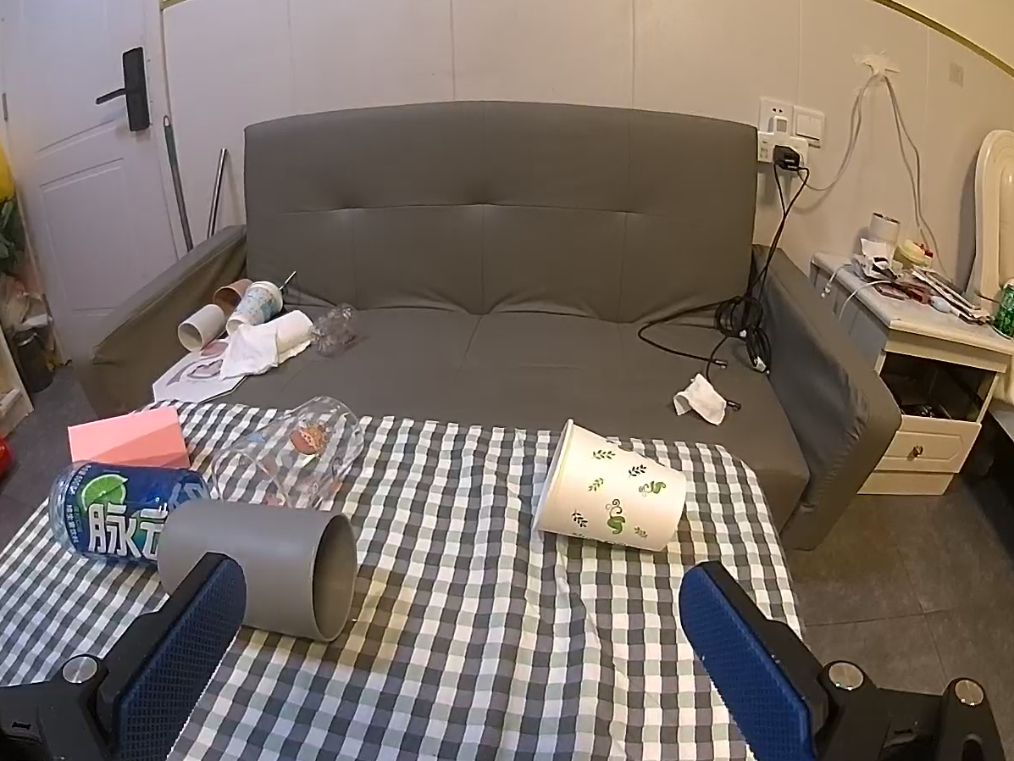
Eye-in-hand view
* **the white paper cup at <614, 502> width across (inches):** 2.2
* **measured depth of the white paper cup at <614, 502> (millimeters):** 288
